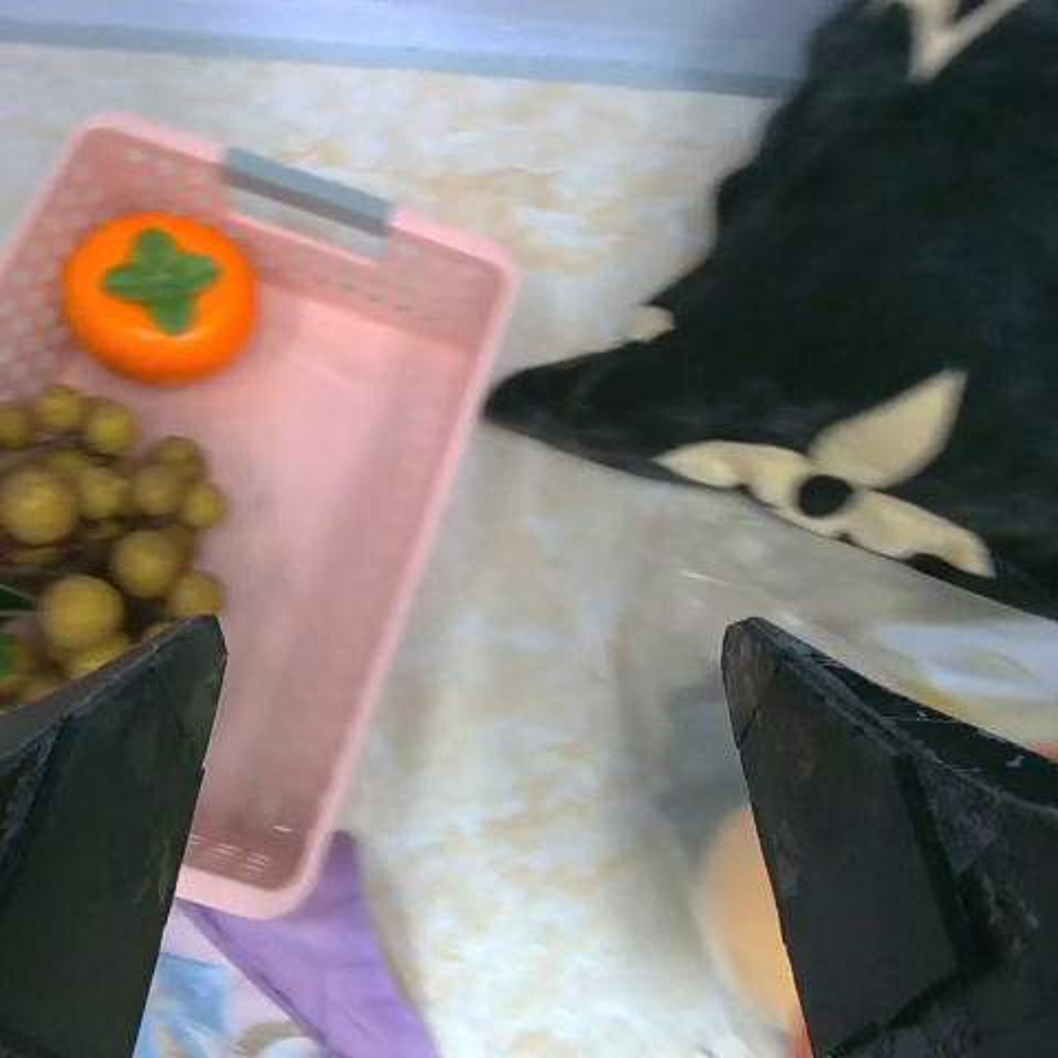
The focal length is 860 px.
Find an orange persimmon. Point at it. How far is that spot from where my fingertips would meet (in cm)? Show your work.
Where the fingertips would meet: at (475, 641), depth ~ 14.9 cm
Orange persimmon: at (157, 285), depth ~ 38.4 cm
Forward = object depth - fingertip depth = 38.4 - 14.9 = 23.5 cm
Right of the fingertips ~ -14.1 cm
Down from the fingertips ~ -12.9 cm
Total distance = sqrt(forward**2 + right**2 + down**2) = sqrt(23.5**2 + (-14.1)**2 + (-12.9)**2) = 30.3 cm
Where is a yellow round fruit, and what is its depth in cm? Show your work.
Position in the image: (78, 607)
Edges: (69, 576), (92, 645)
Span in the image = sqrt((92 - 69)**2 + (645 - 576)**2) = 73 px
Actual span ~ 2.7 cm
Depth = focal length * actual span / span in the image = 860 * 2.7 / 73 = 31.8 cm
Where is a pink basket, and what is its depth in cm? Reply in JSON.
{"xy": [333, 430], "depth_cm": 44.3}
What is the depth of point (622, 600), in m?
0.439
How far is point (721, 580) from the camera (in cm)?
44.9
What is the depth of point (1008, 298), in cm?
33.2
